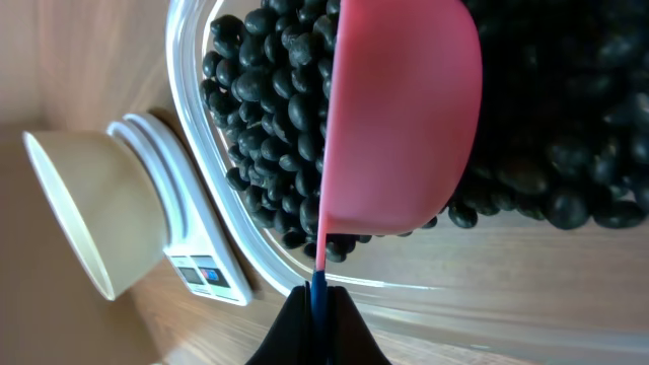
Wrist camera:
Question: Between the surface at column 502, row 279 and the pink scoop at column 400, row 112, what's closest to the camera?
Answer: the pink scoop at column 400, row 112

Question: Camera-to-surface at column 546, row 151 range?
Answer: about 8.0 cm

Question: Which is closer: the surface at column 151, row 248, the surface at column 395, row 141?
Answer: the surface at column 395, row 141

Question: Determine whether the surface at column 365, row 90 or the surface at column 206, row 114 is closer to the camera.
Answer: the surface at column 365, row 90

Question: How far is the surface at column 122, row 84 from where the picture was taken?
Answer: about 37.2 cm

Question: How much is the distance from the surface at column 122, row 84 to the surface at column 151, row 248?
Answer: about 20.1 cm

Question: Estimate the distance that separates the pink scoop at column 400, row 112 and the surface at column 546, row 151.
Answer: about 3.8 cm

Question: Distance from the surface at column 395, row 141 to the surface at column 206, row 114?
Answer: about 8.3 cm

